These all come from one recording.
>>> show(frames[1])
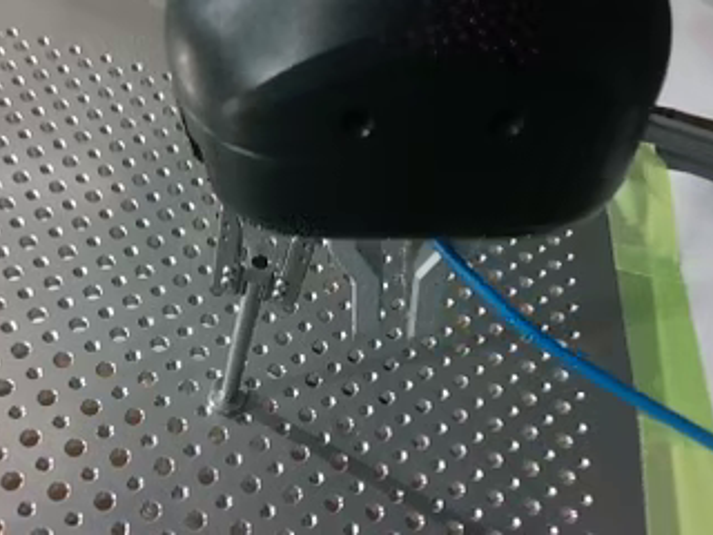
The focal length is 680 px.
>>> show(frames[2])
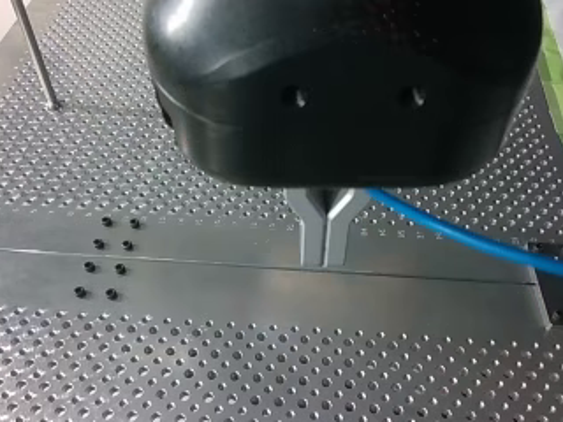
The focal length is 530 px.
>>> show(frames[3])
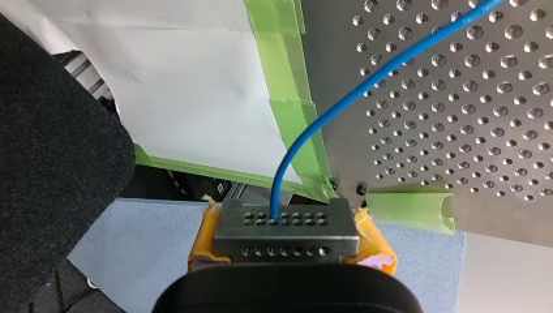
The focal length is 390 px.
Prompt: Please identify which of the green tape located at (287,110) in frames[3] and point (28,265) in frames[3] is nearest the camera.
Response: The green tape located at (287,110) in frames[3], I think.

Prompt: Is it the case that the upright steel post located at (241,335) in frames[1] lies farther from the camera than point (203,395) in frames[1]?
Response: Nope.

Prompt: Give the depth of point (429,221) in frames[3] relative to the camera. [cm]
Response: Its depth is about 36.6 centimetres.

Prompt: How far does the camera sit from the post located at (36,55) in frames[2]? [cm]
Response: Looks like 65.4 centimetres.

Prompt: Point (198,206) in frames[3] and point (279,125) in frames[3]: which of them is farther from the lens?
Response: Point (198,206) in frames[3] is farther.

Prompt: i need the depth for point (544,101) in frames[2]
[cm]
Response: The depth is 73.6 centimetres.

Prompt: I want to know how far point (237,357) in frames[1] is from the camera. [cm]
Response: It's roughly 29.4 centimetres from the lens.

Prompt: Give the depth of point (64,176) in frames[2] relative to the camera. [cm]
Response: 62.2 centimetres or so.

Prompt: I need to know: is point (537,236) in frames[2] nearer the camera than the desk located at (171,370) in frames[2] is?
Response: Nope.

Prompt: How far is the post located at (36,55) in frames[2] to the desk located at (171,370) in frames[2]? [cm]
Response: Looks like 42.7 centimetres.

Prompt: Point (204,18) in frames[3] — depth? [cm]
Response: That's 31.7 centimetres.

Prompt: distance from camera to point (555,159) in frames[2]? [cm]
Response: About 65.7 centimetres from the camera.

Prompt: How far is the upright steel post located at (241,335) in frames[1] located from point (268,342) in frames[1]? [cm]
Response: Just about 7.9 centimetres.

